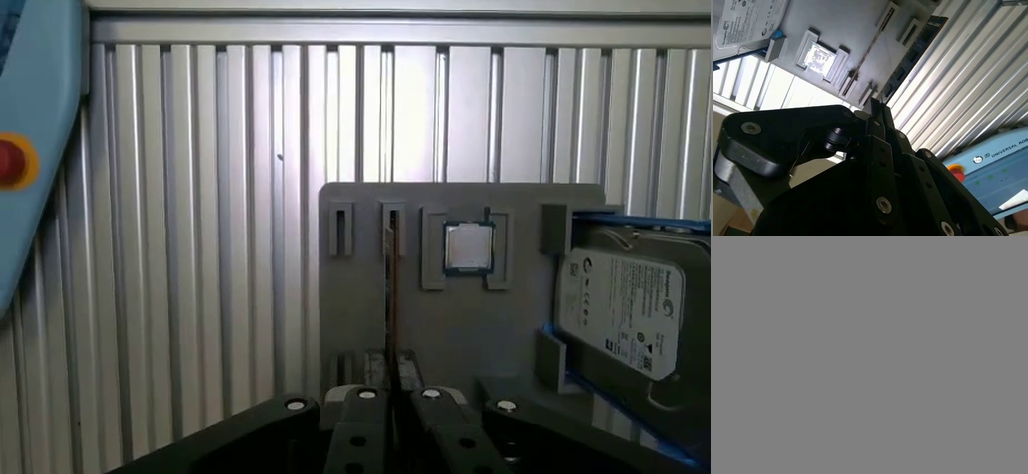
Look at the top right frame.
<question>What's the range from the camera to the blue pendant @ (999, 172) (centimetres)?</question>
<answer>It's 37 cm away.</answer>
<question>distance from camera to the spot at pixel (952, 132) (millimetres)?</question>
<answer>That's 363 mm.</answer>
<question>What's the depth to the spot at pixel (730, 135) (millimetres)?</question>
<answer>It's roughly 64 mm from the lens.</answer>
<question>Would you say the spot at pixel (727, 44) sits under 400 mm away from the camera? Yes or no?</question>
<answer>Yes.</answer>
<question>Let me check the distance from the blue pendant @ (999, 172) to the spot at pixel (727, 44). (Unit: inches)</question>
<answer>Roughly 18 in in a straight line.</answer>
